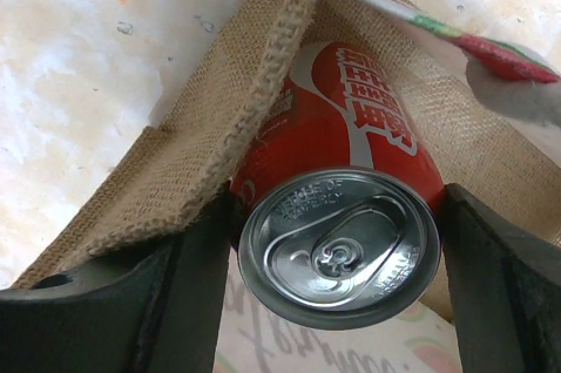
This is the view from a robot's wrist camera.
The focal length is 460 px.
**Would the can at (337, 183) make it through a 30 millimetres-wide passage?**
No

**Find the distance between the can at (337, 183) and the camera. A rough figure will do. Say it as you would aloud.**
One hundred fourteen millimetres

